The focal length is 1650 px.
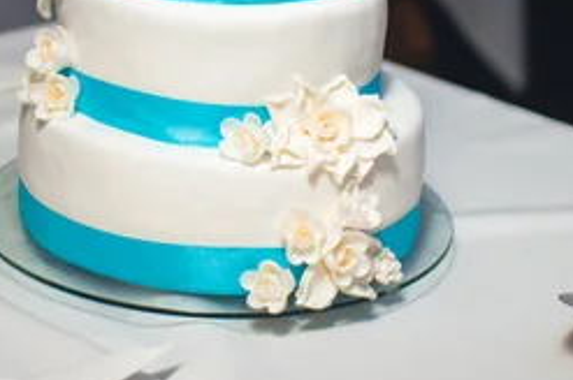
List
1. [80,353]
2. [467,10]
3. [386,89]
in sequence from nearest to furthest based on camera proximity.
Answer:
1. [80,353]
2. [386,89]
3. [467,10]

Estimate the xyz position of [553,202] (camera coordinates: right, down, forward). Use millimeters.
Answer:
(222, 10, 1412)

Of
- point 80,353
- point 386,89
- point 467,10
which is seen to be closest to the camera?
point 80,353

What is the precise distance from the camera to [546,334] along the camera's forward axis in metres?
1.19

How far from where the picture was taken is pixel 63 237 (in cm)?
123

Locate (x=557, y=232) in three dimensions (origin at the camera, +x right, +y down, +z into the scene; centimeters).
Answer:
(22, 3, 136)

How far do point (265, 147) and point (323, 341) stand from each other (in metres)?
0.14

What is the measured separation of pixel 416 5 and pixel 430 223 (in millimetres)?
2906

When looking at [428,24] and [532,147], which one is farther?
[428,24]

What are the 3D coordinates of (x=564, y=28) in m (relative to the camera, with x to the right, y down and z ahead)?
(0.70, -0.41, 4.25)

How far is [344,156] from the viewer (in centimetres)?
116

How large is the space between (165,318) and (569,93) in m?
2.83

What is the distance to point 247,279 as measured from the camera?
1.16m

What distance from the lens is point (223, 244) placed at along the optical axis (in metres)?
1.18

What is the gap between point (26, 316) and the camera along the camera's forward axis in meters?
1.15

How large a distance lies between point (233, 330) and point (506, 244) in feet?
0.90

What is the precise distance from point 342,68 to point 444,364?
22 centimetres

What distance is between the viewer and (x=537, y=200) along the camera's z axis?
1.41 m

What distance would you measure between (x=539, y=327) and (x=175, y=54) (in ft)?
1.06

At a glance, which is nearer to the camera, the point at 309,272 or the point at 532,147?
the point at 309,272

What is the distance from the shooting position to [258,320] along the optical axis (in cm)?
118

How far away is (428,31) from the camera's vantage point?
13.6 ft

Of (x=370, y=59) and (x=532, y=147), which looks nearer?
(x=370, y=59)
